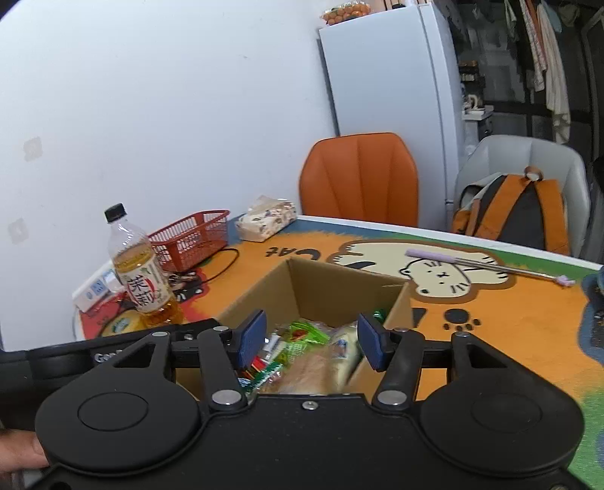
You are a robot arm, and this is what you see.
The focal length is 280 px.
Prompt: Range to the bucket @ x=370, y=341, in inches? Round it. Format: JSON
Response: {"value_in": null}

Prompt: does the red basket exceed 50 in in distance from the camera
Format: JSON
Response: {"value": false}

